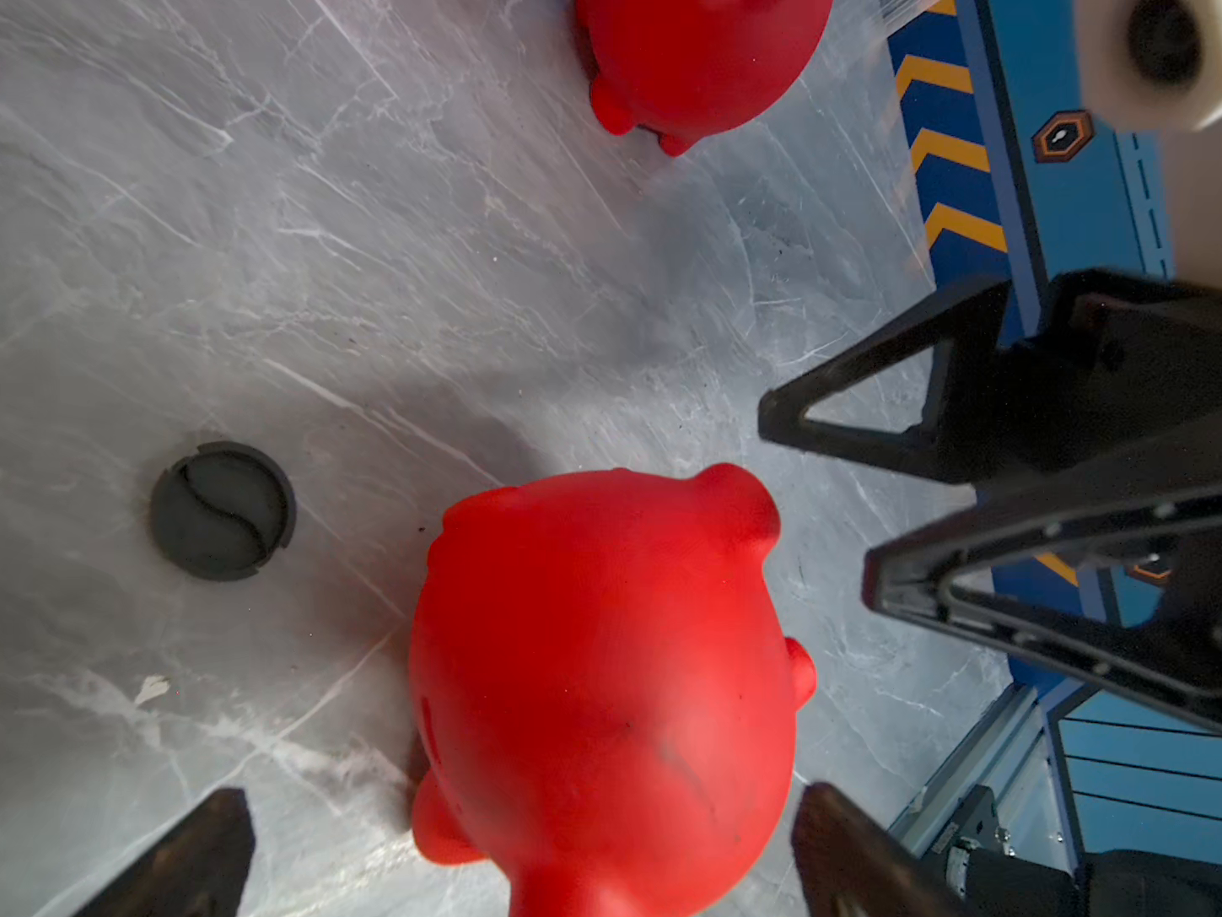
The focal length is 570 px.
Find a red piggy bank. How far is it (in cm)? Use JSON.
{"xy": [610, 678], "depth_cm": 11.9}
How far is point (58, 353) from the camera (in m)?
0.143
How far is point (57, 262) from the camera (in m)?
0.146
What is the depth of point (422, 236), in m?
0.214
